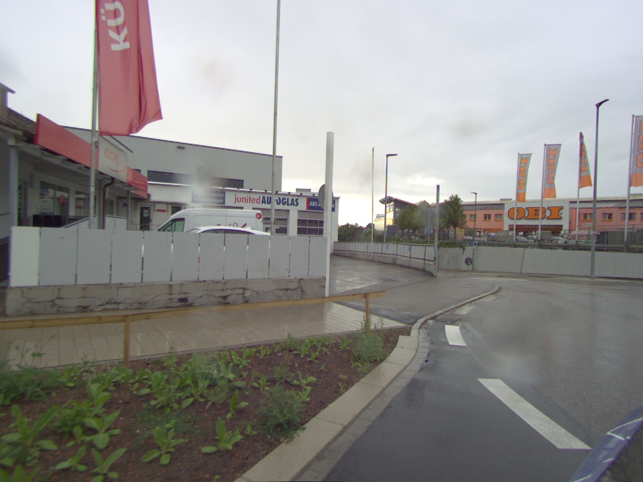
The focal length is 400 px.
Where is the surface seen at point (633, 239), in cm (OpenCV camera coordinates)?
(2108, -9, 2820)

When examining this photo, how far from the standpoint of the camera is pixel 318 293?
927 cm

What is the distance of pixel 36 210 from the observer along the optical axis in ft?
52.2

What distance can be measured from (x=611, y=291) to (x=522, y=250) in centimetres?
2334

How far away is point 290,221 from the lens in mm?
32476

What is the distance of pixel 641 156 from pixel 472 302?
961 inches

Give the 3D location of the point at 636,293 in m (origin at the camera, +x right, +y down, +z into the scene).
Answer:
(10.38, 1.68, 13.80)

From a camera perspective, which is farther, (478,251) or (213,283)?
(478,251)

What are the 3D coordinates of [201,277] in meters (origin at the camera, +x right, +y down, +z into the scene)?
(-2.36, 0.69, 7.70)

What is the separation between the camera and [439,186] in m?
18.0

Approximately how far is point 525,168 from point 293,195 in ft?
72.1

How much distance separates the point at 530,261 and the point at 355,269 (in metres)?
23.4

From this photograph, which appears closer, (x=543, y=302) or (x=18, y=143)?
(x=18, y=143)

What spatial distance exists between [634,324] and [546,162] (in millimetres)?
31030

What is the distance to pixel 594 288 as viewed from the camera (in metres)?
15.3

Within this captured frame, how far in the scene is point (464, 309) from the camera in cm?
947

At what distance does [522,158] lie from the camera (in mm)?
38306

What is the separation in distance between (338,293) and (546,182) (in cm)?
3122

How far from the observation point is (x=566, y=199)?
6801cm

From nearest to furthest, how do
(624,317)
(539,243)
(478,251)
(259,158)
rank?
(624,317) < (539,243) < (478,251) < (259,158)

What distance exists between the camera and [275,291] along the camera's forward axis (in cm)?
857

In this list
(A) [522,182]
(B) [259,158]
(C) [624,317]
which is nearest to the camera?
(C) [624,317]
